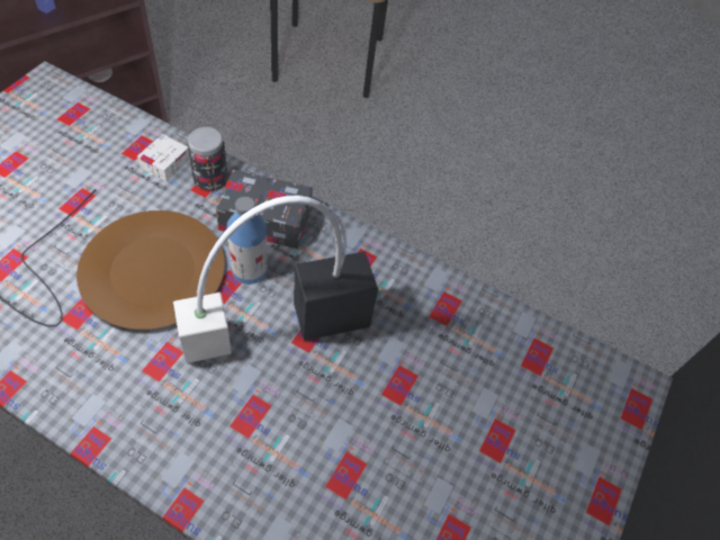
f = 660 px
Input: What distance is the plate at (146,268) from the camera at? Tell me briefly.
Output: Roughly 1.16 m.
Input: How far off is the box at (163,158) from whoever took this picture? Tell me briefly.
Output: 1.28 m from the camera.
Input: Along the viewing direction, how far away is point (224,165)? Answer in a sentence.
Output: The depth is 1.25 m.
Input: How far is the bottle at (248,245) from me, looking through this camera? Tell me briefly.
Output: Depth: 1.08 m.
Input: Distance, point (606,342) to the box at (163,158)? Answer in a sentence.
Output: It comes to 1.52 m.
